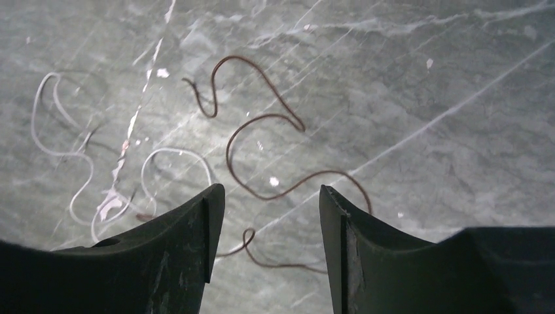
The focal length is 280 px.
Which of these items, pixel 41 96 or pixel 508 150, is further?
pixel 41 96

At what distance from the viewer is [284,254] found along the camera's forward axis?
0.785 feet

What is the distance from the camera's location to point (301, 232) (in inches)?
9.02

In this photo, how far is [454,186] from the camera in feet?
0.65

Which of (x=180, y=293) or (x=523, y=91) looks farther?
(x=523, y=91)

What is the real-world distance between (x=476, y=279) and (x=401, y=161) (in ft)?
0.57

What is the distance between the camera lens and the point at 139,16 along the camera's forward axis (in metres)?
0.19

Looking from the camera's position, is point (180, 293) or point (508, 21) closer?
point (180, 293)

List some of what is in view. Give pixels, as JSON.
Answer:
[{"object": "white cable", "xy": [66, 154]}, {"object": "brownish-red cable", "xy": [263, 116]}]

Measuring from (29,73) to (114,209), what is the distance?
12.5 cm

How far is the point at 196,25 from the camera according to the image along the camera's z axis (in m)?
0.19

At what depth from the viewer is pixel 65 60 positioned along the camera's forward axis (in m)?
0.21

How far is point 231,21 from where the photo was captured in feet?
0.60

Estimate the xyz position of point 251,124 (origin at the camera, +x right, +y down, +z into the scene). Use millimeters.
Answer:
(-22, -22, 204)

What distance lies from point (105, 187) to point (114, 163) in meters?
0.03

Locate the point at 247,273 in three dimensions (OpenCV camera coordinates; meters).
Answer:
(-0.032, 0.105, 0.252)

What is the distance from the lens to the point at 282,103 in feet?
0.64

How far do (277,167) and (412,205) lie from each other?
0.339 ft
